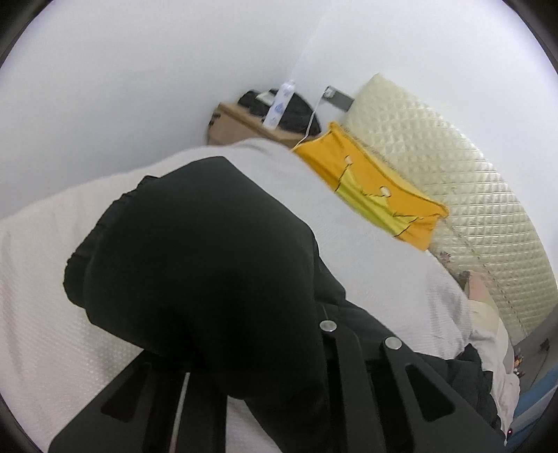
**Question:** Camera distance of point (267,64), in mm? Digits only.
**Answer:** 869

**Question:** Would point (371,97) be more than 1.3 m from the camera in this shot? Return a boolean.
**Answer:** false

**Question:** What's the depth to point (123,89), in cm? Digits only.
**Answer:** 47.5

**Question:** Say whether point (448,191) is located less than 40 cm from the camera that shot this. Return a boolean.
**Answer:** false

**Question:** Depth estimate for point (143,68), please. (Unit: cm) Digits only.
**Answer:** 47.1

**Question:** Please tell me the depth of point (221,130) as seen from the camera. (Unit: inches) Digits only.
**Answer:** 35.6

